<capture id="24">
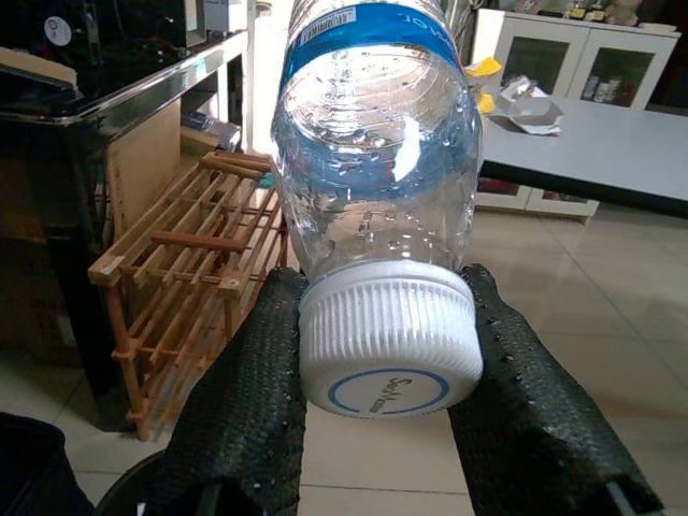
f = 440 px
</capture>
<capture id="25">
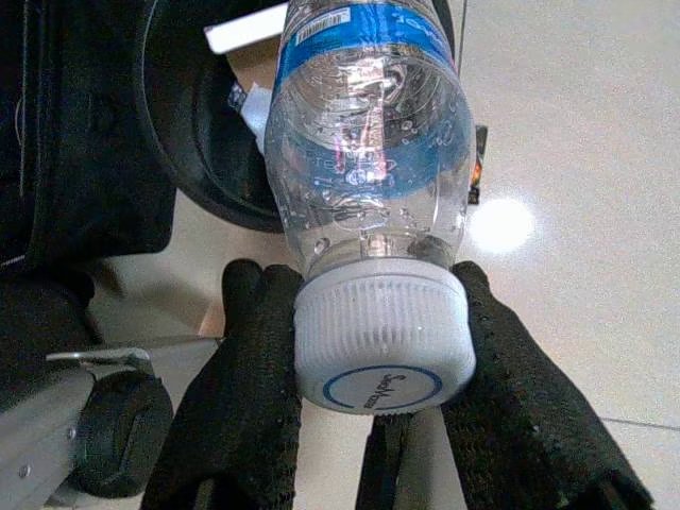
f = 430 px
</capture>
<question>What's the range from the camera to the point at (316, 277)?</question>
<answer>The point at (316, 277) has a depth from the camera of 0.076 metres.</answer>
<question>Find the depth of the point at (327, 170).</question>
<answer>Looking through the camera, the point at (327, 170) is about 0.096 metres away.</answer>
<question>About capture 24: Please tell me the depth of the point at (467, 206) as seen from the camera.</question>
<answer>Measured from the camera, the point at (467, 206) is 0.100 metres away.</answer>
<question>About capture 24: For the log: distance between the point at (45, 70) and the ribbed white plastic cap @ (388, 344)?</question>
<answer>The estimated distance from the ribbed white plastic cap @ (388, 344) to the point at (45, 70) is 0.787 metres.</answer>
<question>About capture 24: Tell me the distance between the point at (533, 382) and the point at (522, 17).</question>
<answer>Between the point at (533, 382) and the point at (522, 17), the distance is 1.809 metres.</answer>
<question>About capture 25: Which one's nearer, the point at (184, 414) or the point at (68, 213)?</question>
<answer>Checking the point at (184, 414) against the point at (68, 213), the one with less depth is the point at (184, 414).</answer>
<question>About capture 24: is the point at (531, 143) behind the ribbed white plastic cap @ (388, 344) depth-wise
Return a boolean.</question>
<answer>true</answer>
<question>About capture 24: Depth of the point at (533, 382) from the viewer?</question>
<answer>The camera sees the point at (533, 382) at a depth of 0.061 metres.</answer>
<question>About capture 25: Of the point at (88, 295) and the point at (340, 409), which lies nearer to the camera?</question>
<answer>Weighing the point at (88, 295) against the point at (340, 409) for camera distance, the nearer is the point at (340, 409).</answer>
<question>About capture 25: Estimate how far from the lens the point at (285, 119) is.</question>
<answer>The camera is separated from the point at (285, 119) by 0.107 metres.</answer>
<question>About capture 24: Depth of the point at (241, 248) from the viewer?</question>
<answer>The point at (241, 248) has a depth from the camera of 0.723 metres.</answer>
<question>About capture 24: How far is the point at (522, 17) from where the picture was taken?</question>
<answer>In camera coordinates, the point at (522, 17) has a depth of 1.529 metres.</answer>
